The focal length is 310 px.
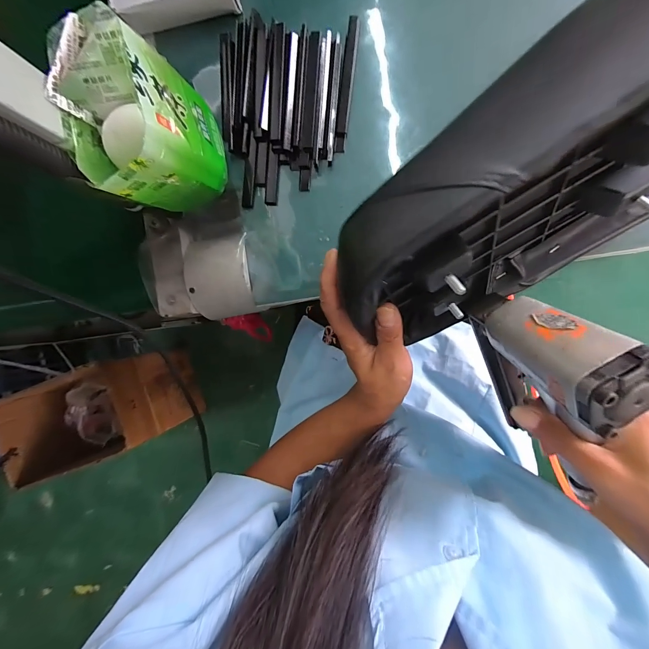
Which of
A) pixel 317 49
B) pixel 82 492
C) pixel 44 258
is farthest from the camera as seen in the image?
pixel 82 492

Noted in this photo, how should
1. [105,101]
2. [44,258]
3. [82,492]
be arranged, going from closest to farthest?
1. [105,101]
2. [44,258]
3. [82,492]

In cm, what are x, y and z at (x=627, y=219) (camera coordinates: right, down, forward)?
(24.7, -8.5, 24.6)

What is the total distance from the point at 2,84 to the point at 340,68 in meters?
0.260

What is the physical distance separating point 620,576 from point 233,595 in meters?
0.226

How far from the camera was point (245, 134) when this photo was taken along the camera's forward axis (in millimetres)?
315

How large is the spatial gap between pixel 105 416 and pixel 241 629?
44.12 inches

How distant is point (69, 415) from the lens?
3.233 feet

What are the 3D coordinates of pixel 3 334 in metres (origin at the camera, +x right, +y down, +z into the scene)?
(-0.816, 0.026, 0.791)

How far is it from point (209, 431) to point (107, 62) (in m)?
1.093

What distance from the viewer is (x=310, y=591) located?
165mm

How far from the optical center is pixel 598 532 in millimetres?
201

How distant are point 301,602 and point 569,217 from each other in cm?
31.7

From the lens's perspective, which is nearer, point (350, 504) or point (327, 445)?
point (350, 504)

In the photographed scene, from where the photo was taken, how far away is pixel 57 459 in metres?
0.943

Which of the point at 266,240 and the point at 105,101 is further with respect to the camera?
the point at 266,240

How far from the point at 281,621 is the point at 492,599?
12.1cm

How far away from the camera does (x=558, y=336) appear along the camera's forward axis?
17.5cm

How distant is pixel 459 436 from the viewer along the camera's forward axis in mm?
305

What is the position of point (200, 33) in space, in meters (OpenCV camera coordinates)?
(-0.142, -0.336, 0.356)

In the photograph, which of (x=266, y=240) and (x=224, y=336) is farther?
(x=224, y=336)

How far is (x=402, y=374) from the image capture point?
24.2 cm

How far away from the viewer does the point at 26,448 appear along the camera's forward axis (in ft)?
3.033
